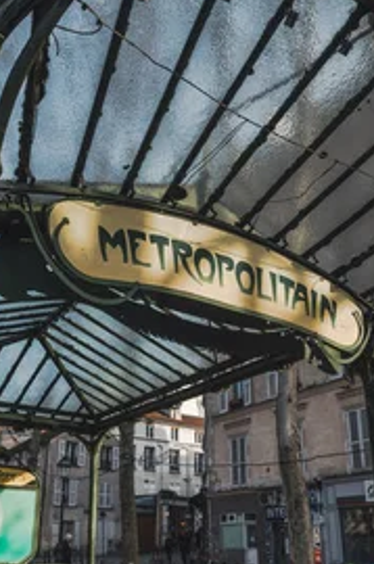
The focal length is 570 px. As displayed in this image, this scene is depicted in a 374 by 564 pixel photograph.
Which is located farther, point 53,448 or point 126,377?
point 53,448

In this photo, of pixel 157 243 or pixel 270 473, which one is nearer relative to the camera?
pixel 157 243

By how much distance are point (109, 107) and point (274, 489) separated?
76.0 ft

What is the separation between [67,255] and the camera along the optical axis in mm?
3270

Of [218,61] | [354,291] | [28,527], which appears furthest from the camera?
[28,527]

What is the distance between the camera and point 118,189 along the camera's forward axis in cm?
400

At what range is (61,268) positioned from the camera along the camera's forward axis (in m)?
3.25

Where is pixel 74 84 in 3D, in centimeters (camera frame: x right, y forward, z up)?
(-64, 341, 108)

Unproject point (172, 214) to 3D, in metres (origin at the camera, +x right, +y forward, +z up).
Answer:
(-0.11, 3.91, 0.42)

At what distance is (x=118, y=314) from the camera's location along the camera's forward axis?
3893 millimetres

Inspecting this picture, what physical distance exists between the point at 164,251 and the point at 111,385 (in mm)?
3432

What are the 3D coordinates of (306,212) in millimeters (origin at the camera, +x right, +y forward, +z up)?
(869, 4446, 481)

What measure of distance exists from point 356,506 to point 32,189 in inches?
833

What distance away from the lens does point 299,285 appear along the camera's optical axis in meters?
4.36

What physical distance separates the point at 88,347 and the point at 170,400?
118 centimetres

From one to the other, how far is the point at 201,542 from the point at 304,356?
24.4 metres

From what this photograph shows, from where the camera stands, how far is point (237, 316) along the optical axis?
405cm

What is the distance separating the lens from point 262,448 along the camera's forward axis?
2554 cm

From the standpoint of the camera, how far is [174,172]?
407 centimetres

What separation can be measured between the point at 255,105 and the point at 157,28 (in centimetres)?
81

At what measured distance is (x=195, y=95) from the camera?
3.67 m

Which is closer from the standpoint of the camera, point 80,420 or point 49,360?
point 49,360

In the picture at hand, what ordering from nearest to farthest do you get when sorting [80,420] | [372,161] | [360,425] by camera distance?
[372,161], [80,420], [360,425]
